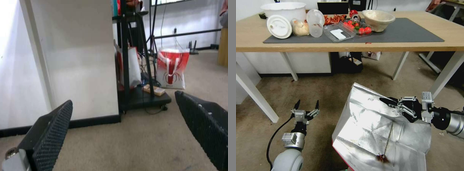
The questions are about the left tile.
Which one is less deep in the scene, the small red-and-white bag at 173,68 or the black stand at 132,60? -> the black stand
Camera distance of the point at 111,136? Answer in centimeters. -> ~80.9 centimeters
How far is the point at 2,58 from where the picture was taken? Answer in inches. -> ~30.4 inches
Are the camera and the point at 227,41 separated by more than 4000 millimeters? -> no
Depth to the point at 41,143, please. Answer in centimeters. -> ~6.8 centimeters
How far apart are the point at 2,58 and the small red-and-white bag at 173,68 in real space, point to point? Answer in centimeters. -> ~138.6 centimeters
